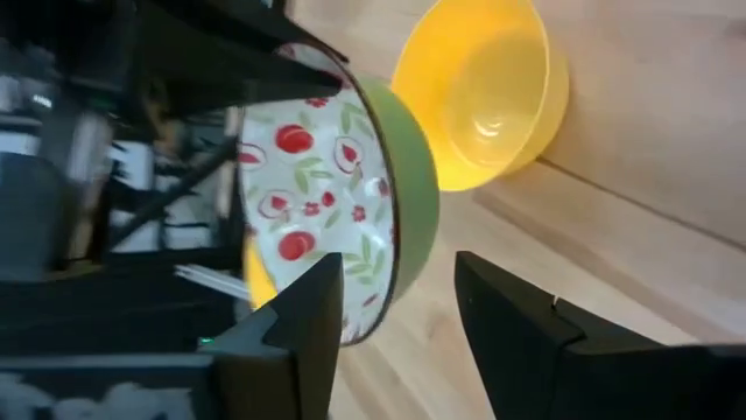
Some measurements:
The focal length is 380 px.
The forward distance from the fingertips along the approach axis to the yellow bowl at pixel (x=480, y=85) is 18.1 cm.
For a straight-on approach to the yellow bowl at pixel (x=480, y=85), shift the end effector 6.4 cm right and 4.4 cm up.
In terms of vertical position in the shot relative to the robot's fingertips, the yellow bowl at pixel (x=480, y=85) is further up.
